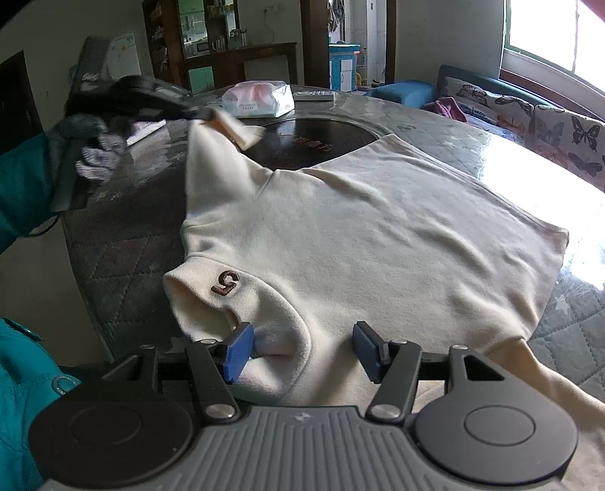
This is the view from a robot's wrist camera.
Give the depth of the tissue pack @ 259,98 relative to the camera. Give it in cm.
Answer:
The distance between the lens and the tissue pack @ 259,98 is 45.4 cm.
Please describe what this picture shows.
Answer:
A cream-coloured garment lies on a grey patterned table in a room, with a gripper in the foreground and a gloved hand holding another gripper device at the left.
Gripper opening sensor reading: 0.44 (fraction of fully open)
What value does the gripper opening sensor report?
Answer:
0.44 of fully open.
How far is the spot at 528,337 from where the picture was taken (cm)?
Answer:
The distance between the lens and the spot at 528,337 is 14.5 cm.
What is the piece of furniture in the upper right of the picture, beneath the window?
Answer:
It is a blue sofa with butterfly-patterned cushions.
